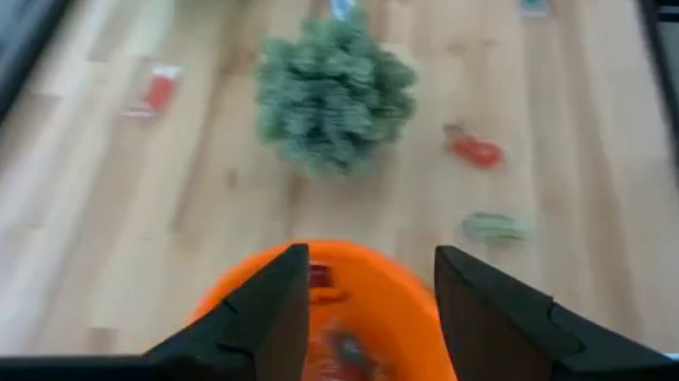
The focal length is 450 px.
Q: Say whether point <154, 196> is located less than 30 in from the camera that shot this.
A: Yes
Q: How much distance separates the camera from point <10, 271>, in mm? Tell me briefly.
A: The distance between the lens and point <10, 271> is 420 mm.
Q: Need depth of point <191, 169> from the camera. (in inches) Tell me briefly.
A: Looking through the camera, point <191, 169> is about 18.3 in away.
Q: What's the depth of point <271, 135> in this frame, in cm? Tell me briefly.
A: The estimated depth of point <271, 135> from the camera is 37.1 cm.
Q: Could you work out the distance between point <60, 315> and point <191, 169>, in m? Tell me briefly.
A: The distance from point <60, 315> to point <191, 169> is 0.180 m.
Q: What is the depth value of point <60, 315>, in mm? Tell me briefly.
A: From the lens, point <60, 315> is about 401 mm away.
